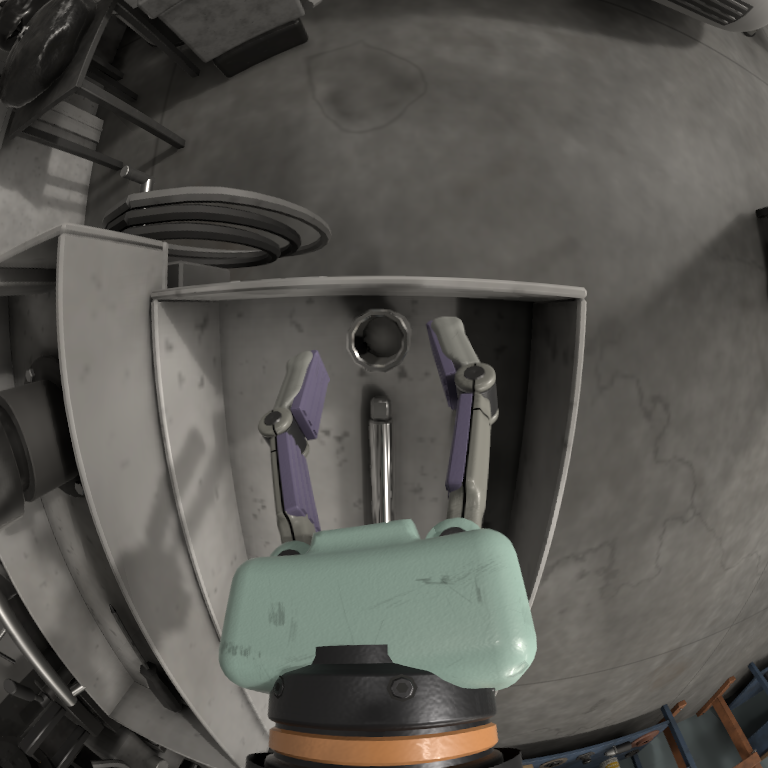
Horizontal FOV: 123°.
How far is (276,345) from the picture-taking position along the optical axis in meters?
0.23

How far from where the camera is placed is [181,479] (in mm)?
188

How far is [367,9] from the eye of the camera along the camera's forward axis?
0.71 meters

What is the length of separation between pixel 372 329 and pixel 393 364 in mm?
32

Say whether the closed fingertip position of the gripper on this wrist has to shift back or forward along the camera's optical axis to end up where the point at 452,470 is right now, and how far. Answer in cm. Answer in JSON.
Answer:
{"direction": "back", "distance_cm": 5.2}

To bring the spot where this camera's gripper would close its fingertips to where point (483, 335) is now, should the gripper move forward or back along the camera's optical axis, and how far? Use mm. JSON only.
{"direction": "forward", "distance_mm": 89}

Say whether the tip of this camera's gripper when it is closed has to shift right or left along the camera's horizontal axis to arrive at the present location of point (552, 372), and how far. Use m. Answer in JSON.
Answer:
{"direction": "right", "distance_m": 0.093}

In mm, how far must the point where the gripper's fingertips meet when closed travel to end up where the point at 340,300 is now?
107

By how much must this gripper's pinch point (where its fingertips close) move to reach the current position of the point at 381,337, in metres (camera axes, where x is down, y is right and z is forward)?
(-0.018, 0.002, 0.045)

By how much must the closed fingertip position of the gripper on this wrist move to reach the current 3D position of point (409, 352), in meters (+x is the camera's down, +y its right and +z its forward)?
(-0.015, 0.019, 0.095)

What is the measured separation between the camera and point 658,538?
968mm

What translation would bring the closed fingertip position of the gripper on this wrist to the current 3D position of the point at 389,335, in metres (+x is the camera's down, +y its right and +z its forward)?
(-0.019, 0.006, 0.044)

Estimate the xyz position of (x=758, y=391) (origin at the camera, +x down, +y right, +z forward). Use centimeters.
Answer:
(2.8, 141.5, 82.4)

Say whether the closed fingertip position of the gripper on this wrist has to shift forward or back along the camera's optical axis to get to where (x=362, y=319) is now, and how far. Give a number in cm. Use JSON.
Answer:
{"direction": "forward", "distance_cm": 1.8}

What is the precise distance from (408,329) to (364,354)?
24mm

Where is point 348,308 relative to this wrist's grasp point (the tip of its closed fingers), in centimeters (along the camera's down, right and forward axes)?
(-4.3, -1.9, 9.3)

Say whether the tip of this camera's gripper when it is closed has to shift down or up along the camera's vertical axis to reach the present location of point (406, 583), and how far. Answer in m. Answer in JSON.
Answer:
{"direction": "down", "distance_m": 0.035}

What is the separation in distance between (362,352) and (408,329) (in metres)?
0.02

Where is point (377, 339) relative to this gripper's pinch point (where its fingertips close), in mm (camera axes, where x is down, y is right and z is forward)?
(-17, 0, 45)

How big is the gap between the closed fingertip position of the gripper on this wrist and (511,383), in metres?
0.13
